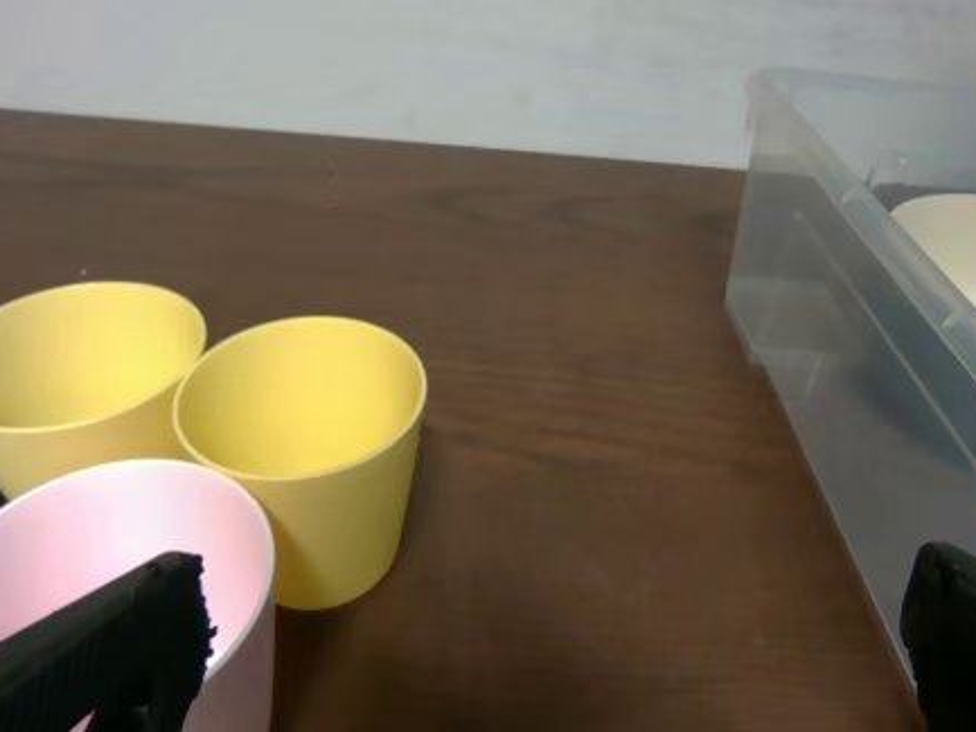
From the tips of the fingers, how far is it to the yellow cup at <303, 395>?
20.0 cm
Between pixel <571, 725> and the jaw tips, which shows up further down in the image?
pixel <571, 725>
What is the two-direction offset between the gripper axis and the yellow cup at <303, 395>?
left: 8.9 cm, down: 7.1 cm
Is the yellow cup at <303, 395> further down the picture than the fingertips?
no
